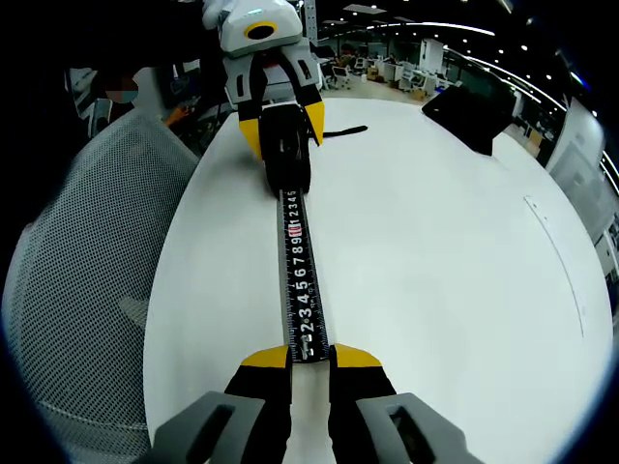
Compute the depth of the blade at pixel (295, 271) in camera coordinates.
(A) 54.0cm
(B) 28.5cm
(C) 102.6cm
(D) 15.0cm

D

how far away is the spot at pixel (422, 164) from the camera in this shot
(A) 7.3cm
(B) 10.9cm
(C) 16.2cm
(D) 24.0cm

D

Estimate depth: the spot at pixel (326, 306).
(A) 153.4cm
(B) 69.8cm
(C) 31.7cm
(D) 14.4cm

D

